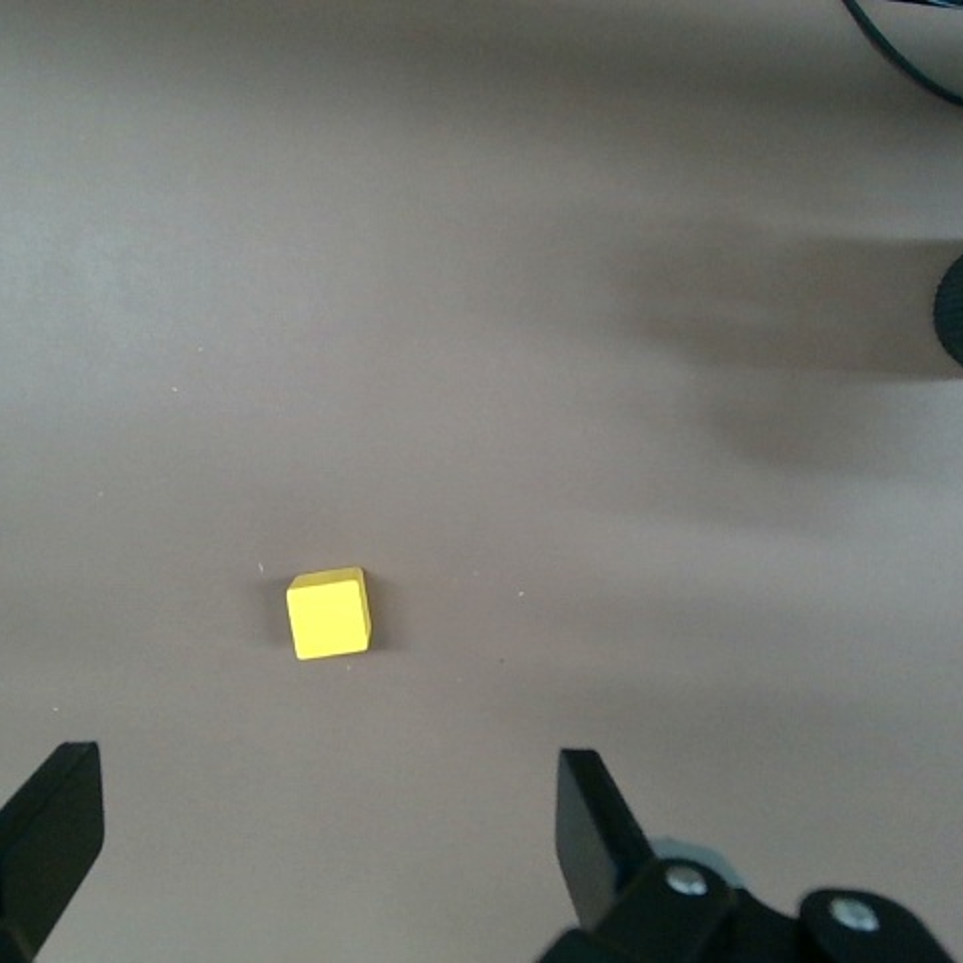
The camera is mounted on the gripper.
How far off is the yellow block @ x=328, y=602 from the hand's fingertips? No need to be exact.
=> 0.36 m
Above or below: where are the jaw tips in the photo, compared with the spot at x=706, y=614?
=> below
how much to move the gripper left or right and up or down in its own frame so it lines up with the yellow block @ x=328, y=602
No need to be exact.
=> 0.03 m left / 0.06 m down
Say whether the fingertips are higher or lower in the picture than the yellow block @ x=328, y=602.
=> lower
